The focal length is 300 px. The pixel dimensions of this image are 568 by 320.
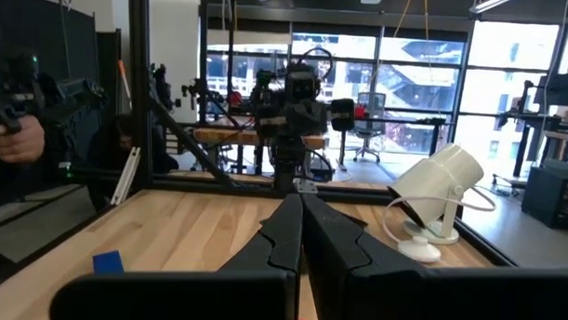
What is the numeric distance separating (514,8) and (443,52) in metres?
0.90

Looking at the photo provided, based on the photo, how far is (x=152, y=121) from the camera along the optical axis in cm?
75.1

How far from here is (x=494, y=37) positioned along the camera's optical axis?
12.808 ft

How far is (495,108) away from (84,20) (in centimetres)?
505.9

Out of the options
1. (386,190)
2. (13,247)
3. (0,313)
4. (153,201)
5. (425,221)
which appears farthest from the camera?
(13,247)

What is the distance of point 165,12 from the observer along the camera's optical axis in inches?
132.76

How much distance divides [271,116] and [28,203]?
3.08 meters

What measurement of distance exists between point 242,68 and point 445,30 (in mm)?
2787

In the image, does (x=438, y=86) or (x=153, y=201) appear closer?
(x=153, y=201)

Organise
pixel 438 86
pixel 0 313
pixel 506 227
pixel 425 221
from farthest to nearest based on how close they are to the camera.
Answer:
pixel 438 86 > pixel 506 227 > pixel 425 221 > pixel 0 313

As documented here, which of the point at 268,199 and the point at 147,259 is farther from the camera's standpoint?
the point at 268,199

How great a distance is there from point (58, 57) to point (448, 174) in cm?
345.5

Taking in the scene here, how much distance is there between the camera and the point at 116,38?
10.849ft

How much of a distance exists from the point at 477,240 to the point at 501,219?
9.264 feet

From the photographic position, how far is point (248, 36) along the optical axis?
4290mm

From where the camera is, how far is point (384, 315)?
0.04 metres

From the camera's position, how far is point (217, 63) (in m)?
3.79

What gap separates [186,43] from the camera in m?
3.42

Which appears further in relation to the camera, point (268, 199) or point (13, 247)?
point (13, 247)

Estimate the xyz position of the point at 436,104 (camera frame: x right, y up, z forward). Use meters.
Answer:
(2.113, 0.768, 4.229)

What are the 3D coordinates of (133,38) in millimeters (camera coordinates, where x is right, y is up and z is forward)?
(-351, 282, 690)

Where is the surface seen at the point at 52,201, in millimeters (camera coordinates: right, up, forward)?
(-2100, -376, 2670)

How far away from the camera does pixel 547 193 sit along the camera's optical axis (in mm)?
2757
